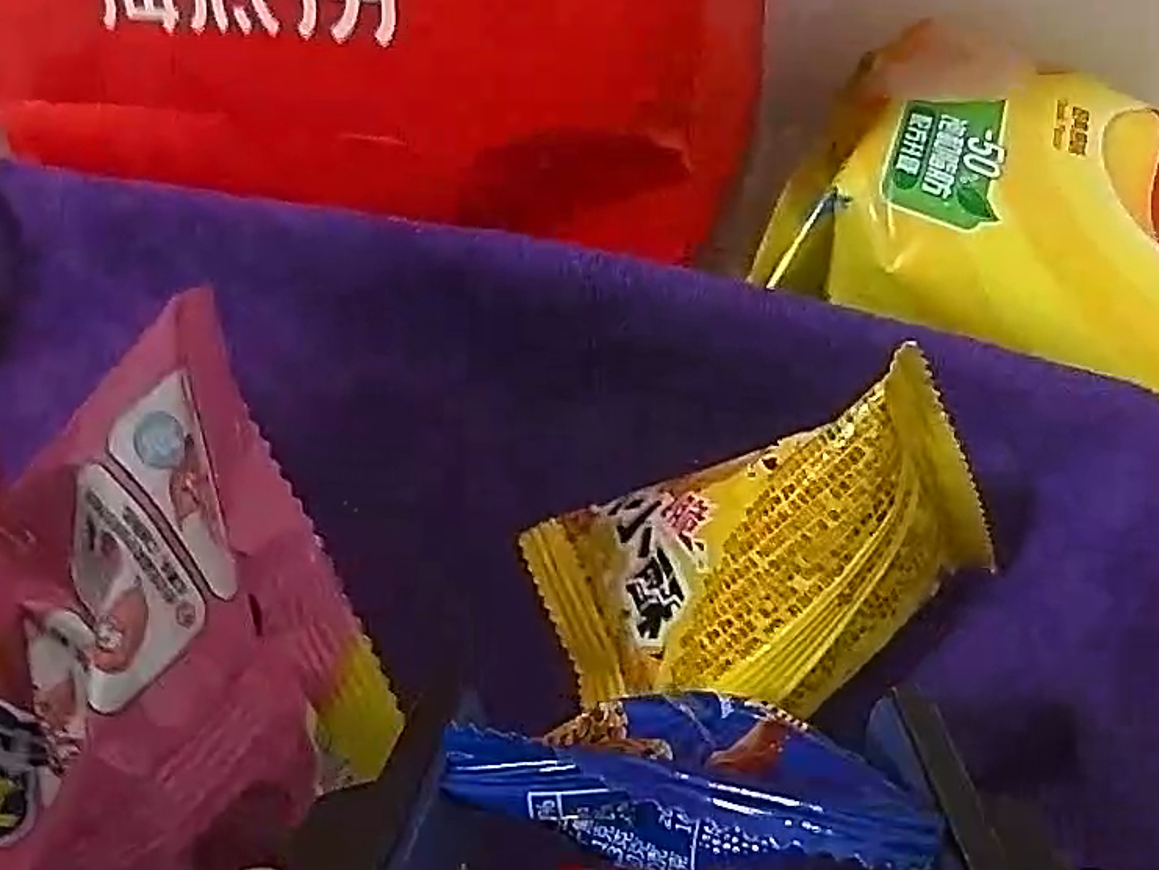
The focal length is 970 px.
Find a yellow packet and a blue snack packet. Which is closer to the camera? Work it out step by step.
Yellow packet: at (768, 557), depth ≈ 14.8 cm
Blue snack packet: at (682, 795), depth ≈ 9.8 cm
Depths: 9.8 < 14.8
Closer: blue snack packet
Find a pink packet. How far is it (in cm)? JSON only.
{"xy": [108, 590], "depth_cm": 10.3}
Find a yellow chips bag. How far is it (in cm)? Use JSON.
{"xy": [1112, 273], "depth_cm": 21.1}
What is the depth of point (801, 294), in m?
0.20
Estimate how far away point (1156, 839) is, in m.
0.14
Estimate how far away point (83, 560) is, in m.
0.10
